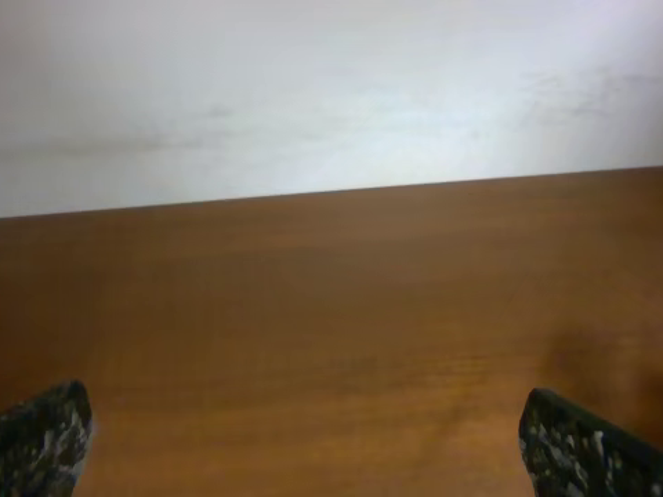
Measured from the camera, the closer of point (350, 378) and point (521, 474) is point (521, 474).
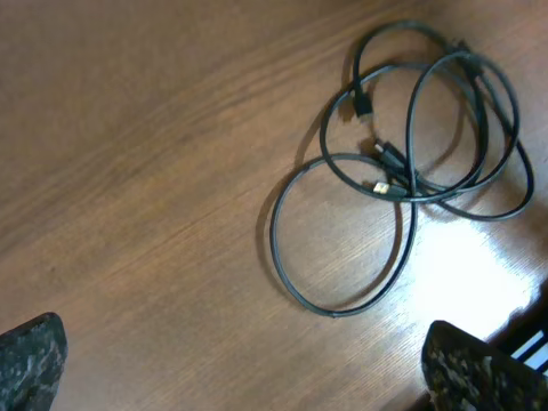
Measured from the camera, the closer of point (490, 312) and point (40, 73) is point (40, 73).
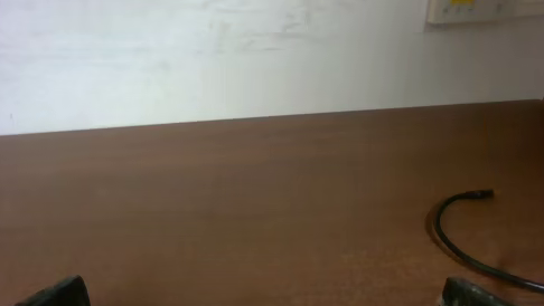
Measured from the camera, the closer of point (52, 185) and point (167, 124) is point (52, 185).
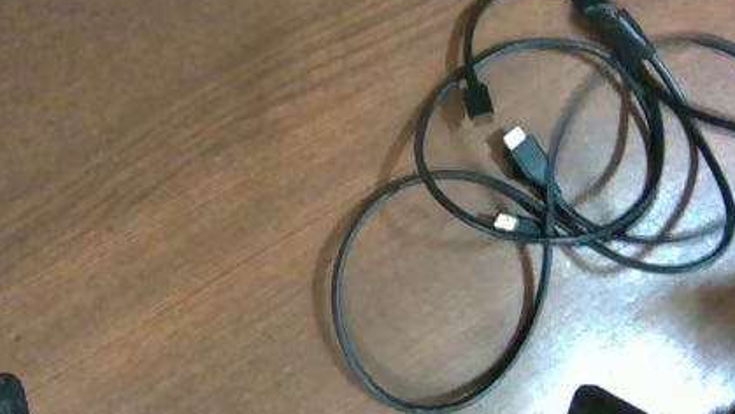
Measured from the camera, the closer of point (563, 214) and point (41, 155) is point (41, 155).
